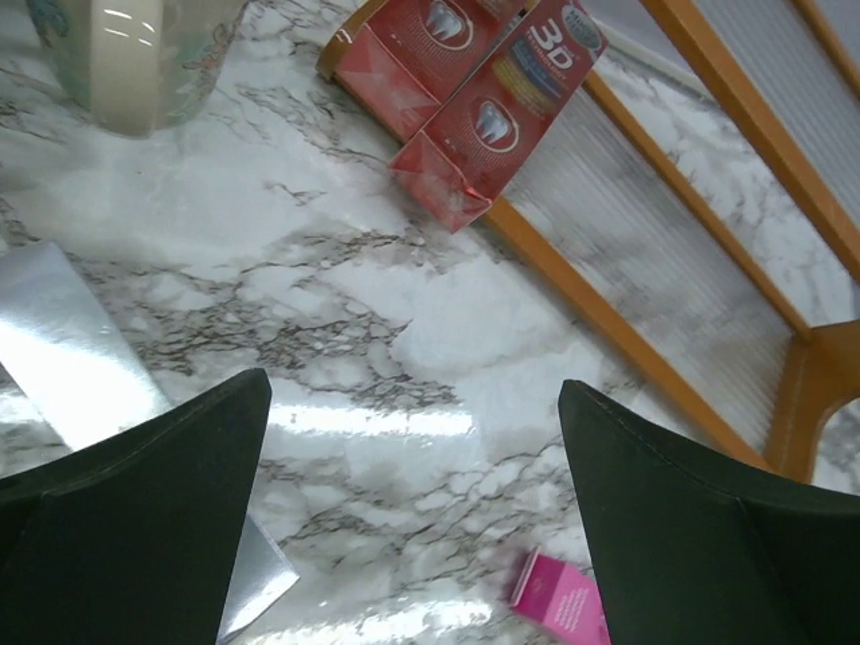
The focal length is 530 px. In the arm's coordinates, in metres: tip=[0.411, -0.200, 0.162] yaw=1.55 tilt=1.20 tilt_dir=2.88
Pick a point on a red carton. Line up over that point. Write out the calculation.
Red carton: pixel (461, 160)
Going straight down, the gripper lands at: (274, 428)
Error right in the image ≈ 0.067 m
Error up in the image ≈ 0.135 m
Image right, in the arm's axes = (cos(yaw), sin(yaw)) = (cos(1.55), sin(1.55)) = (0.021, 1.000)
Image up, in the arm's axes = (-sin(yaw), cos(yaw)) = (-1.000, 0.021)
Move = error right * image right + error up * image up = 0.067 * (0.021, 1.000) + 0.135 * (-1.000, 0.021) = (-0.134, 0.070) m
New position = tip + move = (0.411, -0.200) + (-0.134, 0.070) = (0.277, -0.130) m
Length of the move = sqrt((-0.134)^2 + 0.070^2) = 0.151 m
Already lined up (within 0.02 m)? 0.151 >= 0.02, so no
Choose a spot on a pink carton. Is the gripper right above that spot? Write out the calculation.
Pink carton: pixel (554, 594)
Going straight down, the gripper lands at: (274, 428)
Error right in the image ≈ 0.154 m
Error up in the image ≈ -0.089 m
Image right, in the arm's axes = (cos(yaw), sin(yaw)) = (cos(1.55), sin(1.55)) = (0.021, 1.000)
Image up, in the arm's axes = (-sin(yaw), cos(yaw)) = (-1.000, 0.021)
Move = error right * image right + error up * image up = 0.154 * (0.021, 1.000) + (-0.089) * (-1.000, 0.021) = (0.092, 0.152) m
New position = tip + move = (0.411, -0.200) + (0.092, 0.152) = (0.503, -0.048) m
Length of the move = sqrt(0.092^2 + 0.152^2) = 0.178 m
Lined up (within 0.02 m)? 0.178 >= 0.02, so no
